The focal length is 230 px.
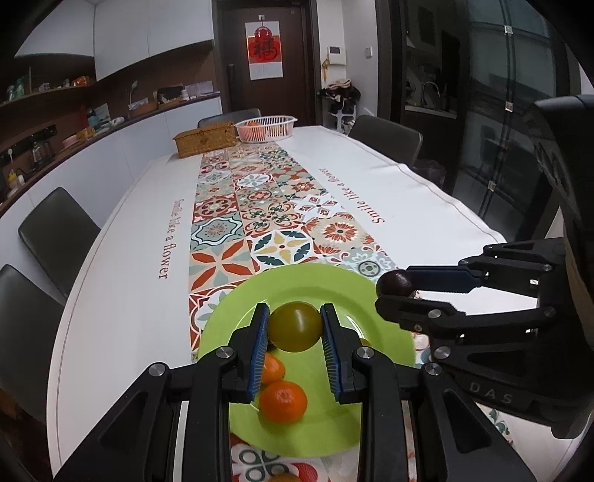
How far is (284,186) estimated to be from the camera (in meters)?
0.51

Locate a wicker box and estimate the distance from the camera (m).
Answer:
[206, 140], 0.804 m

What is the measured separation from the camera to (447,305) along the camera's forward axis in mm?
93

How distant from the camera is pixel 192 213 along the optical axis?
1.491 feet

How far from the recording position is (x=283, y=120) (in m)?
0.94

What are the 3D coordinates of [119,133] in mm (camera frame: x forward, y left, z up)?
(1248, 1411, 959)

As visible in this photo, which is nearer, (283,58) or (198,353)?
(198,353)

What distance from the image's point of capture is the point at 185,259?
13.53 inches

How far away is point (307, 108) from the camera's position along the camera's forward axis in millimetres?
2087

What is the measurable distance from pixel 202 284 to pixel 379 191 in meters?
0.41

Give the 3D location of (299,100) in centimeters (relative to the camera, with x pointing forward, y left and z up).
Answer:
(201.4, -5.2, 159.1)

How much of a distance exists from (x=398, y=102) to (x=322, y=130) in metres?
1.14

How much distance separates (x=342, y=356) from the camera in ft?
0.27

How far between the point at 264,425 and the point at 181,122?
6.398 ft

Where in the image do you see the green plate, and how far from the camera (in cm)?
[316, 282], 27.4 cm

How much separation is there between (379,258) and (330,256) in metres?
0.07

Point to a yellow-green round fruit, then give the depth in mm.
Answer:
[295, 326], 106 mm

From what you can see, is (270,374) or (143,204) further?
(143,204)

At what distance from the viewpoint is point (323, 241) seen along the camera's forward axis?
0.35 meters

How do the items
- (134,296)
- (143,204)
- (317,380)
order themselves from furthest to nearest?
(143,204)
(134,296)
(317,380)
